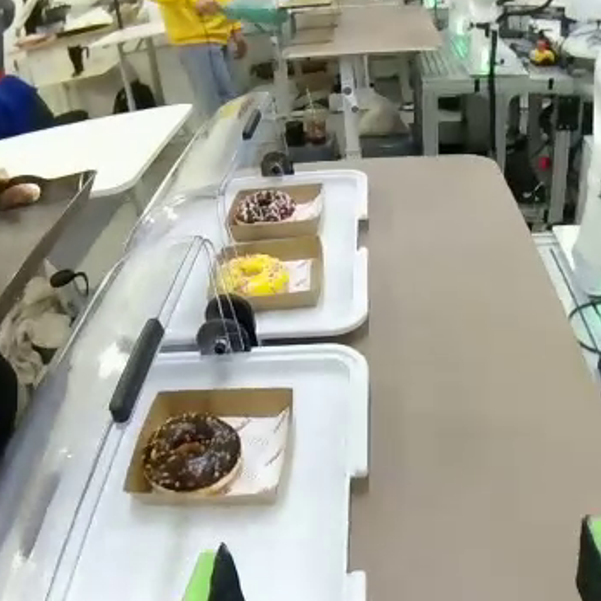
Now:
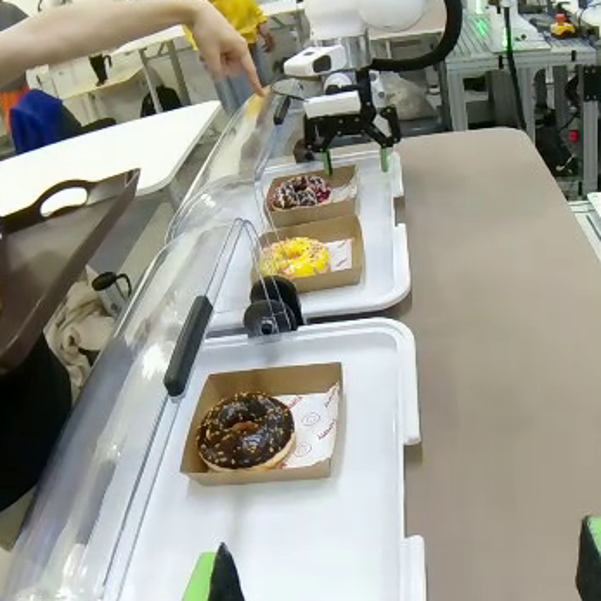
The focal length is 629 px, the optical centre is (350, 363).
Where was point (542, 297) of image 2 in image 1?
[500, 332]
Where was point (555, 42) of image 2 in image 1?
[533, 69]
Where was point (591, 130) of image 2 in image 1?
[561, 160]
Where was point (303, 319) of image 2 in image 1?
[258, 340]
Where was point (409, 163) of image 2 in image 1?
[376, 185]
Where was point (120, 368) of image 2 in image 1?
[70, 380]
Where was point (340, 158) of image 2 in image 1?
[306, 175]
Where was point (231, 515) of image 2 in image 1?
[173, 538]
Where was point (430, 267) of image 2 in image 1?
[389, 293]
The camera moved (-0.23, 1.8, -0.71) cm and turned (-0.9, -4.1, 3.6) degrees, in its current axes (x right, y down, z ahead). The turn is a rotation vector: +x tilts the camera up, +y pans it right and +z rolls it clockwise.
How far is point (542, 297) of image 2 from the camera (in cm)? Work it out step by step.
Same point in image 1: (500, 332)
Lens distortion: too large to triangulate
Depth ≈ 69.9 cm
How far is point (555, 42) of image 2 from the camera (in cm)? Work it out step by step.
Same point in image 1: (533, 69)
Lens distortion: too large to triangulate
Depth ≈ 214.0 cm
